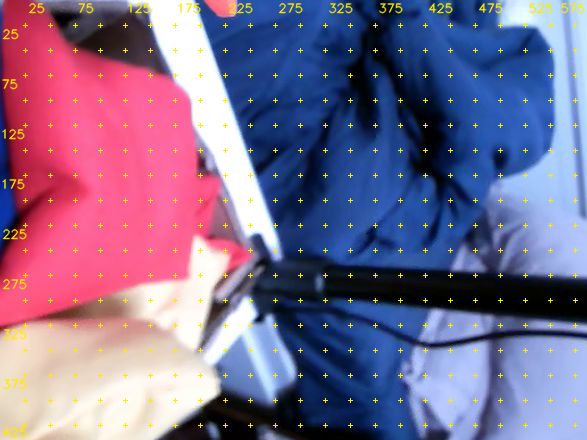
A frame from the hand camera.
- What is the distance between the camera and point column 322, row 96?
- Around 444 millimeters.
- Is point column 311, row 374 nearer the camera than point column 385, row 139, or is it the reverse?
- Point column 385, row 139.
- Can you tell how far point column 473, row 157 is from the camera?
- Around 492 millimeters.
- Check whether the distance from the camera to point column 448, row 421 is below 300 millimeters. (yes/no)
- No.
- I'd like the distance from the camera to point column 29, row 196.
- Around 93 millimeters.
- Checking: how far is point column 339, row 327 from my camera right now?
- Around 489 millimeters.
